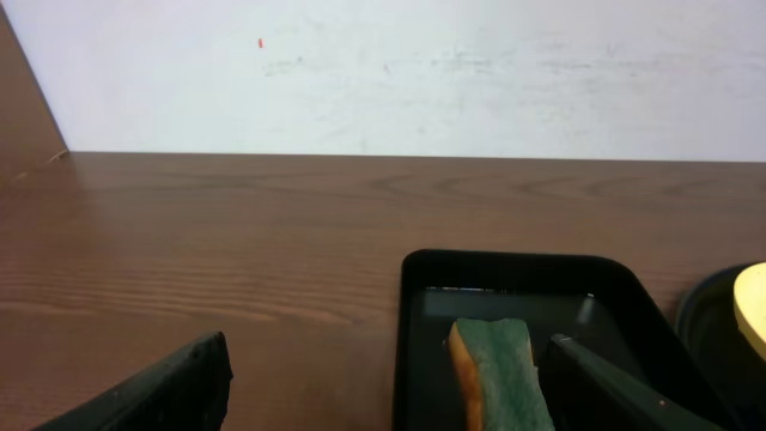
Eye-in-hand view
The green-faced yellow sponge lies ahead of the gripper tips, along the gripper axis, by 12 cm.
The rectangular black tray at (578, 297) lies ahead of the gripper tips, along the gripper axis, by 20 cm.
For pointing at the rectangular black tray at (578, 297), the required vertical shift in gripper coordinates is down.
